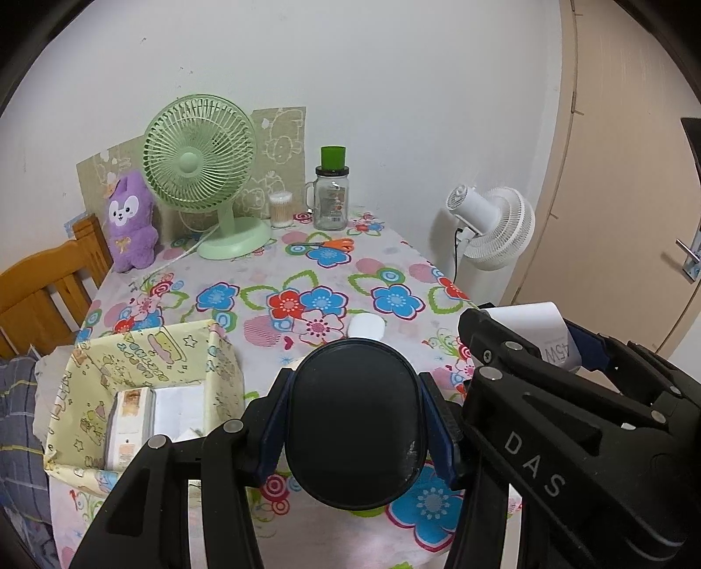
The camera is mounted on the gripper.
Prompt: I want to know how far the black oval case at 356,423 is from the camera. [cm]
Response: 10 cm

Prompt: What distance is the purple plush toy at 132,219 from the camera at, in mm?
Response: 406 mm

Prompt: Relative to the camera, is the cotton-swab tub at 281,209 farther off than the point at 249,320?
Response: Yes

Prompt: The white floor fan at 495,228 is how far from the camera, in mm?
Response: 703 mm

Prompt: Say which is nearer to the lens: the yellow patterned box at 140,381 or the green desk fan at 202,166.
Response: The yellow patterned box

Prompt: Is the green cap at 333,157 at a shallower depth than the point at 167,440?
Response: No

